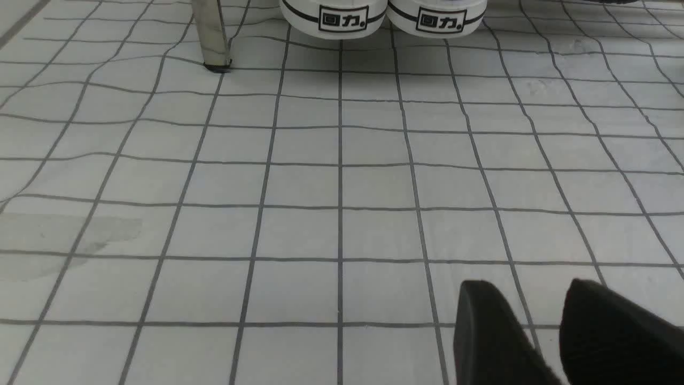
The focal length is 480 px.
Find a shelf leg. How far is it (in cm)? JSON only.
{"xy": [210, 32], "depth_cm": 37.6}
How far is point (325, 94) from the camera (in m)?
0.378
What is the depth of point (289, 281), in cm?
25.2
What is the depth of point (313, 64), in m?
0.410
